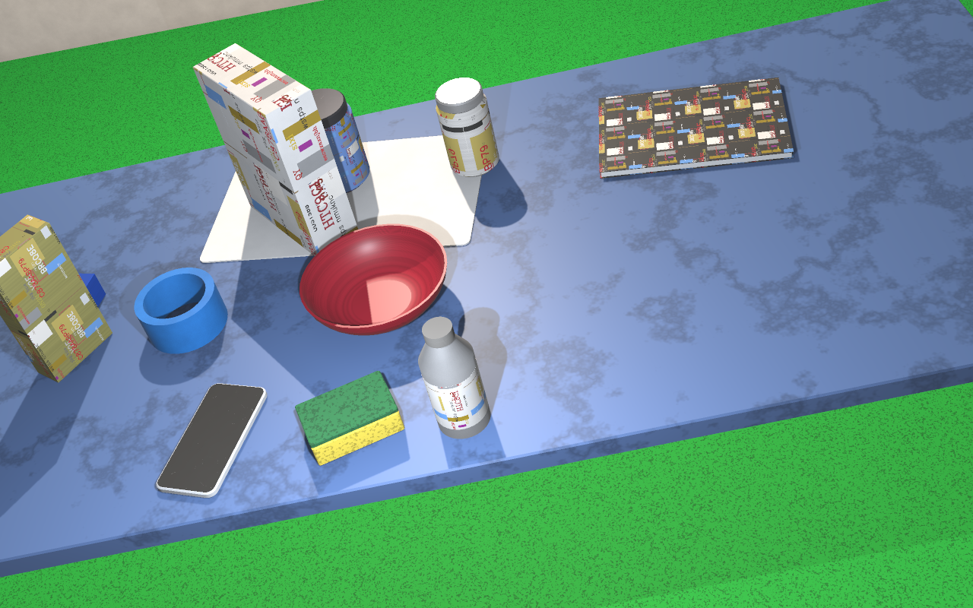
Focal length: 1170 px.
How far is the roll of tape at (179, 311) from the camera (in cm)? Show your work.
Actual span ≈ 9.5 cm
Opposite edges: (144, 329), (218, 292)
Apparent span = √((218 − 144)² + (329 − 292)²) = 83 px
Depth = focal length × actual span / apparent span = 1170 × 9.5 / 83 = 133.9 cm
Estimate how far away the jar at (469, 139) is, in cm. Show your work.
Actual span ≈ 12.5 cm
Opposite edges: (454, 79), (479, 175)
Apparent span = √((479 − 454)² + (175 − 79)²) = 99 px
Depth = focal length × actual span / apparent span = 1170 × 12.5 / 99 = 147.7 cm
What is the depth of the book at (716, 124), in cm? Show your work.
Actual span ≈ 23.4 cm
Opposite edges: (599, 137), (786, 117)
Apparent span = √((786 − 599)² + (137 − 117)²) = 188 px
Depth = focal length × actual span / apparent span = 1170 × 23.4 / 188 = 145.6 cm
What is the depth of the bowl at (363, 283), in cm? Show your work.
Actual span ≈ 17.3 cm
Opposite edges: (303, 304), (446, 256)
Apparent span = √((446 − 303)² + (304 − 256)²) = 151 px
Depth = focal length × actual span / apparent span = 1170 × 17.3 / 151 = 134.0 cm
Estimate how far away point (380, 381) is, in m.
1.233
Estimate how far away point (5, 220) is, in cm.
164.1
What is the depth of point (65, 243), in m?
1.576
